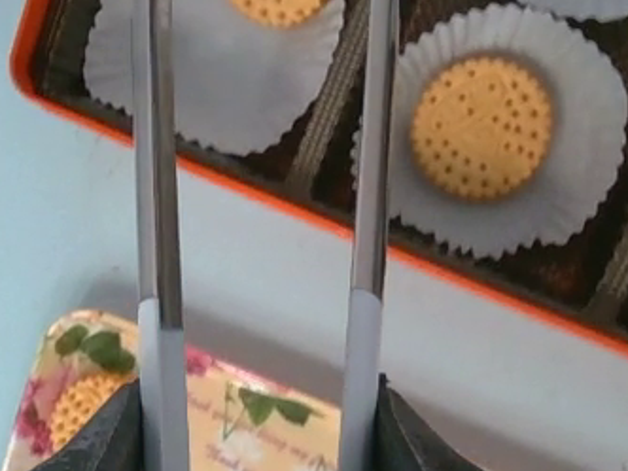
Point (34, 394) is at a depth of 32.8 cm.
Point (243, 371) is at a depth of 30.8 cm.
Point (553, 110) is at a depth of 28.5 cm.
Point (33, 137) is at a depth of 34.1 cm.
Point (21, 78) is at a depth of 27.9 cm.
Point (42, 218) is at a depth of 34.1 cm.
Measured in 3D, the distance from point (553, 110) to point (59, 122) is 19.4 cm.
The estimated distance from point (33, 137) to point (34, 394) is 10.8 cm.
